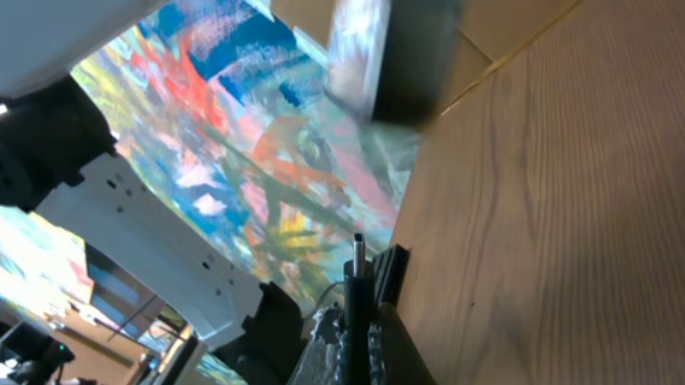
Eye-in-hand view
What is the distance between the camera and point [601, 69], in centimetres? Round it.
43
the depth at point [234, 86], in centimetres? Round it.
97
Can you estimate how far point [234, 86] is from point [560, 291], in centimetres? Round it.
87
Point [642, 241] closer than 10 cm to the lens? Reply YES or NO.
NO
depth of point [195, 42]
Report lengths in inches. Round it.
36
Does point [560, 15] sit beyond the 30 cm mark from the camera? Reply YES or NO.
YES
